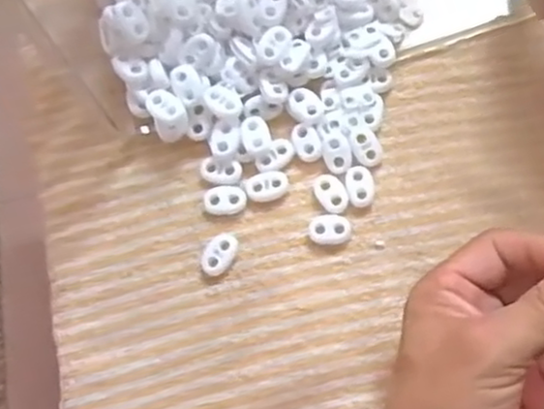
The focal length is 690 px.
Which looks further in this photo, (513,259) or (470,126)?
(470,126)

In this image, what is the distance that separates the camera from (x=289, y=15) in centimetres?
37.2

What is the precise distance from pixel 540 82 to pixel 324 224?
146 millimetres

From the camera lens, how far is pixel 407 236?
1.184 ft

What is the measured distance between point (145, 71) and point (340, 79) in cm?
10.4

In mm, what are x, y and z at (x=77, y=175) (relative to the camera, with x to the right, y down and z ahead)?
(-103, -16, 389)

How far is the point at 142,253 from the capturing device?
14.98 inches

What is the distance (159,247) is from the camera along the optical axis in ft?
1.247

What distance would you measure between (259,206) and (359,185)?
5.5 cm

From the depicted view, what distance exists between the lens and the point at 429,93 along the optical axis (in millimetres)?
376

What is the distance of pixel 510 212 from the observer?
1.174 feet

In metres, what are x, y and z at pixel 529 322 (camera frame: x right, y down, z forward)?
(0.098, 0.045, 0.254)

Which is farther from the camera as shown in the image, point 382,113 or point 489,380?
point 382,113

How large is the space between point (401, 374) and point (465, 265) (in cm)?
5.5

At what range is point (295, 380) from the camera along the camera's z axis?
0.351 metres

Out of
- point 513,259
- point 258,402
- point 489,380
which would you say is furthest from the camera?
point 258,402

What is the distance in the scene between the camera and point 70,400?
0.365 m

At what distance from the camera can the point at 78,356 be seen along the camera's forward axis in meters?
0.368

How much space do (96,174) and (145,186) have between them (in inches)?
1.08

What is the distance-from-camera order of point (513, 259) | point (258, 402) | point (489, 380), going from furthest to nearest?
point (258, 402) > point (513, 259) > point (489, 380)

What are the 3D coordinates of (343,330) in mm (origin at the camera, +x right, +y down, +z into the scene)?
(37, 64, 353)
